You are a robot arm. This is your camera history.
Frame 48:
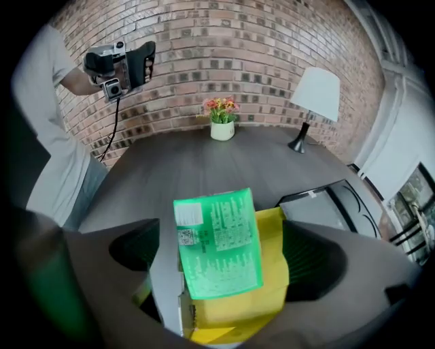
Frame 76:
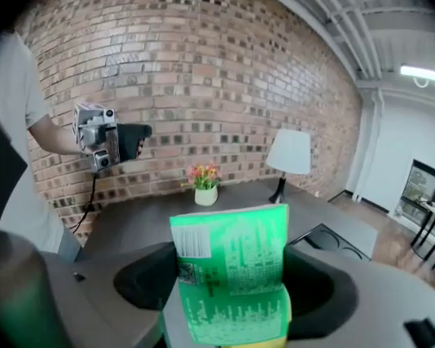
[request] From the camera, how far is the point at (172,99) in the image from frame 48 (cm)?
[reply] 46.4 centimetres
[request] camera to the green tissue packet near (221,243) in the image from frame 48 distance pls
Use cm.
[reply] 10.3 centimetres
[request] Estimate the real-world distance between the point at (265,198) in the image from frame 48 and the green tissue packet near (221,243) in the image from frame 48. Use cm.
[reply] 19.0 centimetres
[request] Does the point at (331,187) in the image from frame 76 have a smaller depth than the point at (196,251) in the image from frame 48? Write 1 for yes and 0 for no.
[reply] 0
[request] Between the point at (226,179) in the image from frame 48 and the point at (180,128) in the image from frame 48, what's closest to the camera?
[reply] The point at (226,179) in the image from frame 48
